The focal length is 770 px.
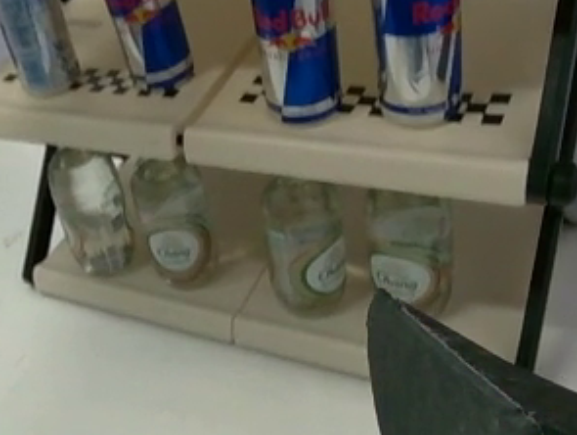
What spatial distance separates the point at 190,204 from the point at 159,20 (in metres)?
0.166

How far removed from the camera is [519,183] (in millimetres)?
466

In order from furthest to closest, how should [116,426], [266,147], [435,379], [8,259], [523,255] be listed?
[8,259]
[523,255]
[116,426]
[266,147]
[435,379]

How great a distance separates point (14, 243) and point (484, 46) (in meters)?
0.543

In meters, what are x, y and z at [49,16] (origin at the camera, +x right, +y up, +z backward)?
(-0.189, 0.160, -0.591)

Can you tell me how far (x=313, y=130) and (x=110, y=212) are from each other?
0.257m

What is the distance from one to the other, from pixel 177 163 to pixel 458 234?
0.262 m

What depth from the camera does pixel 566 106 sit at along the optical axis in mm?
473

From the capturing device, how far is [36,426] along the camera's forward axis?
0.644 metres

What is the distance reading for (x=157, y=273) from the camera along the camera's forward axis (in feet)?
2.393

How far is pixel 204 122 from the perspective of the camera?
0.551 meters

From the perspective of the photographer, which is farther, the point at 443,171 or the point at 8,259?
the point at 8,259

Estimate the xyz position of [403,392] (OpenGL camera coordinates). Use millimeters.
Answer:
(18, -28, -129)

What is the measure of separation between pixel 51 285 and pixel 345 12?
15.75 inches

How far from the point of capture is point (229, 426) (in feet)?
2.046

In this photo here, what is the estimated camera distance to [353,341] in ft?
2.097

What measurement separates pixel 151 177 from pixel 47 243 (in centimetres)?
20.4

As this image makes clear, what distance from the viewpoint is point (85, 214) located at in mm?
688

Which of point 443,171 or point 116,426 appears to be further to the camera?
point 116,426

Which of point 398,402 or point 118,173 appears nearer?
point 398,402

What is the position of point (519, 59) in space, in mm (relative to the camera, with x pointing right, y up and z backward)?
(153, 106, -544)

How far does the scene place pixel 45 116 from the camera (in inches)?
23.43

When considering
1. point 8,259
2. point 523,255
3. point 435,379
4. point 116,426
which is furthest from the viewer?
point 8,259
